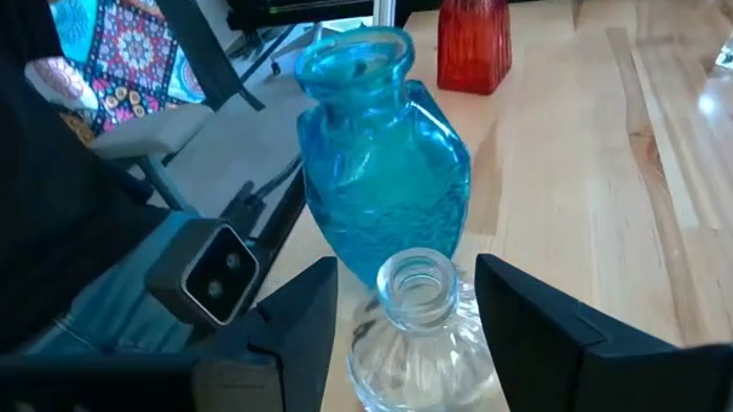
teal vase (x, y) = (381, 168)
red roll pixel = Not in the image.
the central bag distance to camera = Central bag not visible.
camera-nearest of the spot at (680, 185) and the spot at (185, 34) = The spot at (680, 185).
